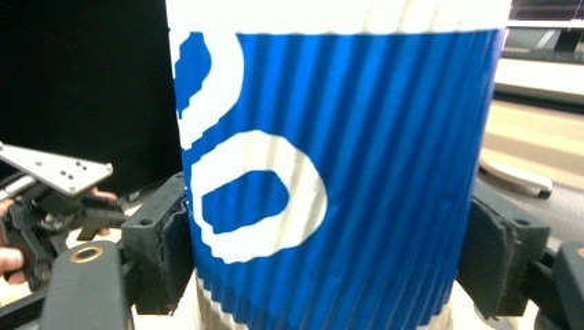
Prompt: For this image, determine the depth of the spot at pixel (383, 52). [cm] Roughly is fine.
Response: 4 centimeters.

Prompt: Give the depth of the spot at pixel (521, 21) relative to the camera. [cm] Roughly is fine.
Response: 147 centimeters.

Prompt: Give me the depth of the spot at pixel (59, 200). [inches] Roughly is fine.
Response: 11 inches.

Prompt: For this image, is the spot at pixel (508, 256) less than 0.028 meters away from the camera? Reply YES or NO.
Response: NO.

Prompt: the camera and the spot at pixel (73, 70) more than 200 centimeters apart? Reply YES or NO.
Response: NO.

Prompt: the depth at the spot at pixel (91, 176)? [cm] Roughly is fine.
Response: 30 centimeters.

